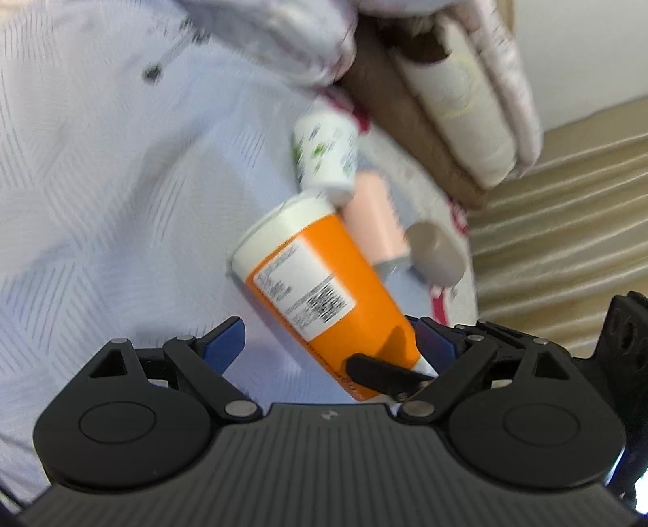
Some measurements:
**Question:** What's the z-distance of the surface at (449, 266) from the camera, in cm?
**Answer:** 43cm

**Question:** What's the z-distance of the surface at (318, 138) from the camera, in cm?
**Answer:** 28cm

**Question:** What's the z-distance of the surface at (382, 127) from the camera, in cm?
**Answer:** 58cm

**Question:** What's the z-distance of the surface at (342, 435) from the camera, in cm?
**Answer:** 5cm

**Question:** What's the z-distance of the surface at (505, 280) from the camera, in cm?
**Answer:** 102cm

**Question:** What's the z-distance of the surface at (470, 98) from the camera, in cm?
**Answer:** 48cm

